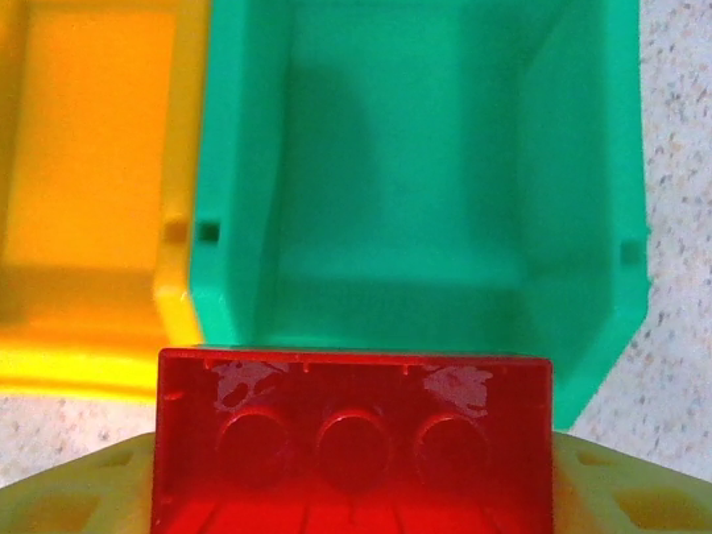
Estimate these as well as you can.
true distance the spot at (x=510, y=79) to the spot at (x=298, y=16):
9.6 centimeters
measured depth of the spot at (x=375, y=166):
21.8 centimeters
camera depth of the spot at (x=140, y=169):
22.1 centimeters
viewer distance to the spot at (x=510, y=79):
22.0 centimeters
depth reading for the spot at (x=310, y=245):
21.4 centimeters
